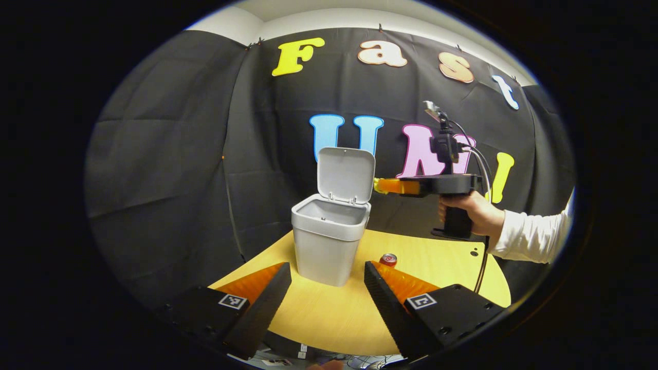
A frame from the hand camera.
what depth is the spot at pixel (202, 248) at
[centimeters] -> Around 61.0 centimetres
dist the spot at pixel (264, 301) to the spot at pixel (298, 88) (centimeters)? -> Around 85.8 centimetres
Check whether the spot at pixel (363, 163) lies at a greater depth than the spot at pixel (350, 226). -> Yes
